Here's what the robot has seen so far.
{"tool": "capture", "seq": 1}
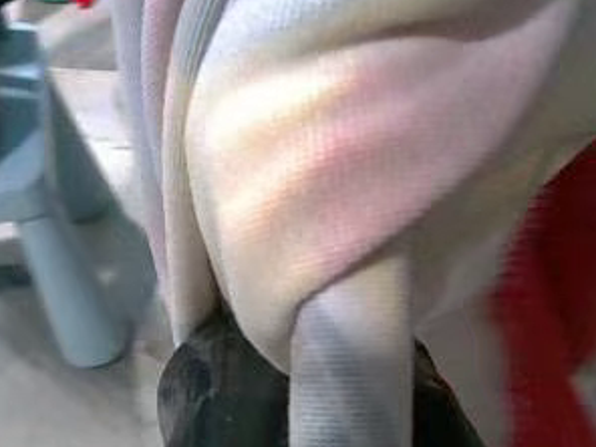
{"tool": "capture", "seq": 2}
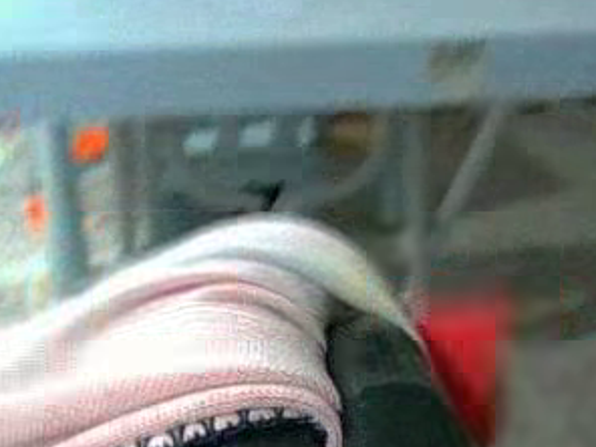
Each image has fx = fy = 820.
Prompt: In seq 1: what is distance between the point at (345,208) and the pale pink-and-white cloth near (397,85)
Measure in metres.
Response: About 0.010 m.

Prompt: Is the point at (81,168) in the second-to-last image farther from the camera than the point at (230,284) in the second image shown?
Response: Yep.

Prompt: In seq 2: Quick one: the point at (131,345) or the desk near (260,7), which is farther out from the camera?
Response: The desk near (260,7).

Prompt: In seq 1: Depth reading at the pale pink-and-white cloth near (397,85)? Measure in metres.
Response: About 0.062 m.

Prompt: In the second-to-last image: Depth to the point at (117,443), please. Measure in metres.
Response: About 0.864 m.

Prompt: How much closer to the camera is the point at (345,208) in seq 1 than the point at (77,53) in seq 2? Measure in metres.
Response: 0.363 m.

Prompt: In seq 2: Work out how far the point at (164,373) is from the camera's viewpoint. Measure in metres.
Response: About 0.072 m.

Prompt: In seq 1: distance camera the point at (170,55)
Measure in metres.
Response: About 0.068 m.

